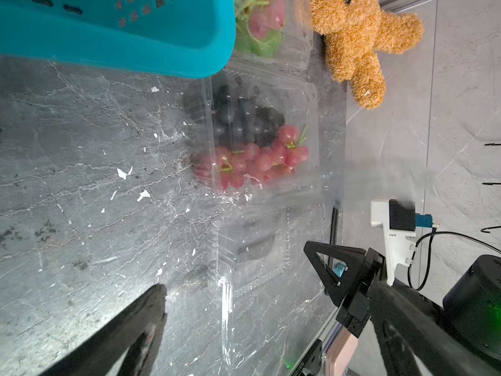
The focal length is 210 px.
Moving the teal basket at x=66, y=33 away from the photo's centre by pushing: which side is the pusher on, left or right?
Right

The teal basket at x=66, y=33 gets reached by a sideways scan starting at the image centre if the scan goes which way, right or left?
Left

